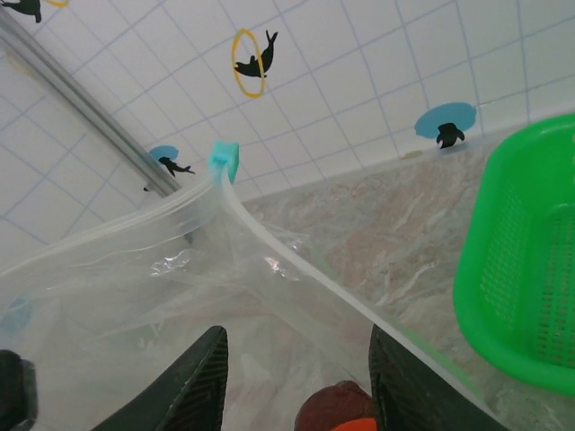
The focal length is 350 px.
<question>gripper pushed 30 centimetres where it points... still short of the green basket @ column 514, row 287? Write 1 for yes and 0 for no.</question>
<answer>0</answer>
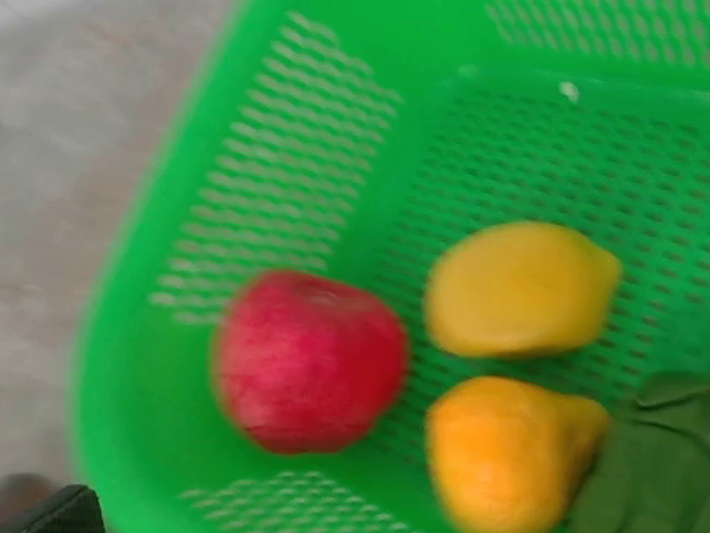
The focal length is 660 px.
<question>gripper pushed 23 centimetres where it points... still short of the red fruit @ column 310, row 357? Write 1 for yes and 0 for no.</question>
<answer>0</answer>
